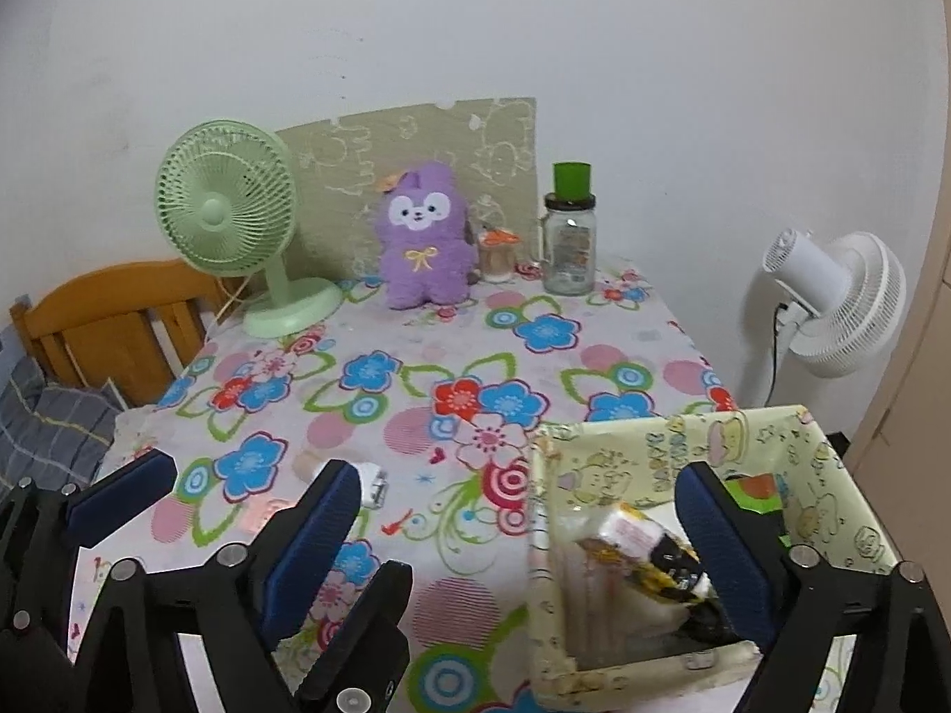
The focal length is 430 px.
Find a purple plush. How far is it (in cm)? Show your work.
Pixel: (425, 238)
Endpoints: (378, 238), (467, 233)
Size in pixels = sqrt((467 - 378)^2 + (238 - 233)^2) = 89 px
Actual size: about 13.0 cm
Depth = focal length * actual size / size in pixels = 430 * 13.0 / 89 = 62.8 cm
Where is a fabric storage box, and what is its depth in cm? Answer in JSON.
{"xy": [667, 450], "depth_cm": 25.7}
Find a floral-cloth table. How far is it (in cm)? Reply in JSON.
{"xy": [451, 353], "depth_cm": 50.0}
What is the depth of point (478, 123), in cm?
59.9
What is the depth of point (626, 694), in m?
0.124
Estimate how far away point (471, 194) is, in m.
0.662
